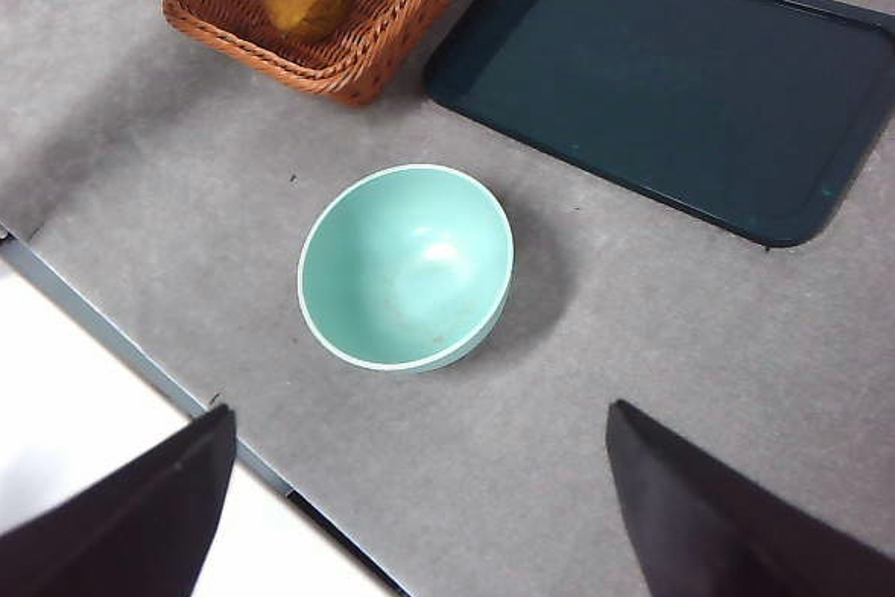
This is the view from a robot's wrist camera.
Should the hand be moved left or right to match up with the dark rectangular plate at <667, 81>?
Right
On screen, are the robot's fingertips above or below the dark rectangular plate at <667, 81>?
Below
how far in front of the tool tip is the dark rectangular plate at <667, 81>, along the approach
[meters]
0.332 meters
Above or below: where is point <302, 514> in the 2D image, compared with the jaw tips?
Below
